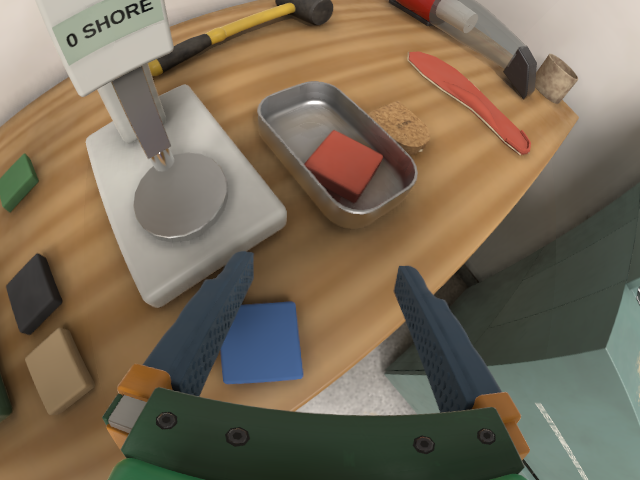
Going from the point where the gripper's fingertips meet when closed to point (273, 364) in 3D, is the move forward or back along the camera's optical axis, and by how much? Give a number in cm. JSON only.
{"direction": "forward", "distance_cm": 3.7}

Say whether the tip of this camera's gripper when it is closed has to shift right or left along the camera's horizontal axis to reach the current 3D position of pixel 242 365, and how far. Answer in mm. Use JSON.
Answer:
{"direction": "left", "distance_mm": 59}

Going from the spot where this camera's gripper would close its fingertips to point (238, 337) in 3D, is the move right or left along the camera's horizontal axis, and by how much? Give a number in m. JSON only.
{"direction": "left", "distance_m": 0.063}

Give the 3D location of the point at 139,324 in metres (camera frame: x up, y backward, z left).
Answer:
(-0.072, -0.217, 0.153)

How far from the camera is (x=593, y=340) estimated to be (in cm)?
26.8

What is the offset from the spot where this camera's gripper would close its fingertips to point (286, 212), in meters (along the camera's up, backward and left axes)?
(0.041, -0.082, 0.031)

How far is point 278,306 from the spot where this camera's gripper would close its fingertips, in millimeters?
72

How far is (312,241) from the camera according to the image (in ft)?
0.876

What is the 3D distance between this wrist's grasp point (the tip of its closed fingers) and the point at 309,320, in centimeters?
8.6

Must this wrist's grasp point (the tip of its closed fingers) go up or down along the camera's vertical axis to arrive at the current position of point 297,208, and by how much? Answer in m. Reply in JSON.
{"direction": "up", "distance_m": 0.048}

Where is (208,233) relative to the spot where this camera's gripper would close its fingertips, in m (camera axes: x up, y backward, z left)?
(0.023, -0.059, 0.091)

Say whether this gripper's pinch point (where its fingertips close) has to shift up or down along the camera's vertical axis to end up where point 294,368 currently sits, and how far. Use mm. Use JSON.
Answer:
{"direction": "down", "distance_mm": 75}

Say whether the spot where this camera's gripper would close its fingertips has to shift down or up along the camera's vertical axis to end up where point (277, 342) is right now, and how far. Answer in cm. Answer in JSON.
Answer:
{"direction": "down", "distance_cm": 5.7}

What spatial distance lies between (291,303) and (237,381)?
7.2cm

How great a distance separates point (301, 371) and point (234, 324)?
0.061m

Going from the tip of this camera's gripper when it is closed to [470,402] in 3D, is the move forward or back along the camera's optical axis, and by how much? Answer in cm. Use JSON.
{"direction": "back", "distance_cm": 9.6}

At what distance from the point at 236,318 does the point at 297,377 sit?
6.3 centimetres

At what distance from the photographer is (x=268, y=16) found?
0.386m

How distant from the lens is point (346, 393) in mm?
1002

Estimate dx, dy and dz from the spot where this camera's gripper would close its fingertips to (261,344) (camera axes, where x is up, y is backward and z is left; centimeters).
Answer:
(-5.8, -4.2, 4.6)
